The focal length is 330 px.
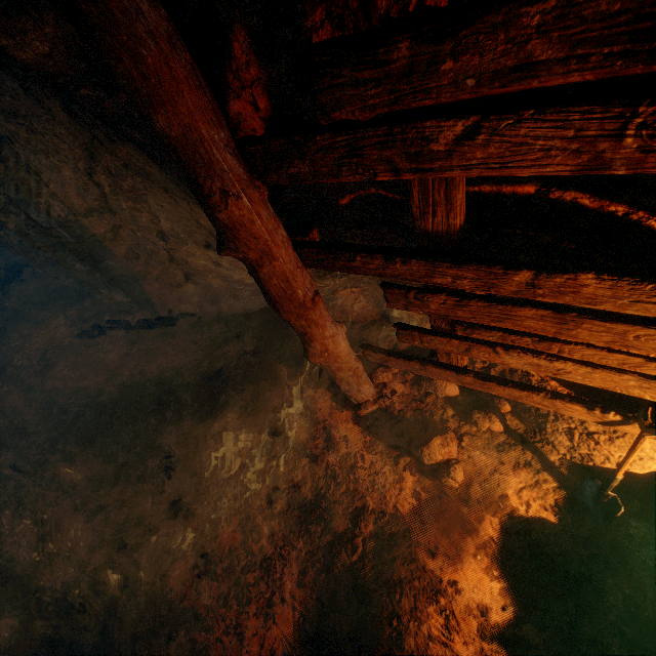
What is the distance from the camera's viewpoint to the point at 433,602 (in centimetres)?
267

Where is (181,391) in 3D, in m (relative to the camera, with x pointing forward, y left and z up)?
(5.10, 2.27, -0.98)

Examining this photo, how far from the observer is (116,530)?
415cm

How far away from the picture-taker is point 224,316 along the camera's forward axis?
5.69m

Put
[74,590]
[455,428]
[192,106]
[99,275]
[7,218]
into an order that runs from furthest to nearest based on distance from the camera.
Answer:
[99,275]
[7,218]
[74,590]
[455,428]
[192,106]

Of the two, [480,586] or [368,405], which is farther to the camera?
[368,405]

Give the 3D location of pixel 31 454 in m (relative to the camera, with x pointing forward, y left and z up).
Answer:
(5.47, 4.95, -2.11)

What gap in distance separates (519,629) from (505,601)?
17cm

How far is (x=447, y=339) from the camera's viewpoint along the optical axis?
236 centimetres

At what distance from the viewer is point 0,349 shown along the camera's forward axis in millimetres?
7871

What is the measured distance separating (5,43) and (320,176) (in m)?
1.94

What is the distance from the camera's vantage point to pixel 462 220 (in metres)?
1.55

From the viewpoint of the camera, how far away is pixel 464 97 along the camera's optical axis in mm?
1071

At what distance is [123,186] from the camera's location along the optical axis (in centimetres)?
365

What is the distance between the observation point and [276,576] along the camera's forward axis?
3346 millimetres

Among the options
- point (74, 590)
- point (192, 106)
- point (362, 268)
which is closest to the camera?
point (192, 106)

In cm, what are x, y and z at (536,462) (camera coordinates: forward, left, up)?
(301, -191, -124)

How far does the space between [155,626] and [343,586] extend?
2.02m

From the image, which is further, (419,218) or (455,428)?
(455,428)

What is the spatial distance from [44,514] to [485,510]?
5.74 meters

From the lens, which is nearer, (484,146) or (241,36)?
(484,146)

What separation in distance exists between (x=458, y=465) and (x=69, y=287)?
9071 mm

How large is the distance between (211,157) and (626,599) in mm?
4009
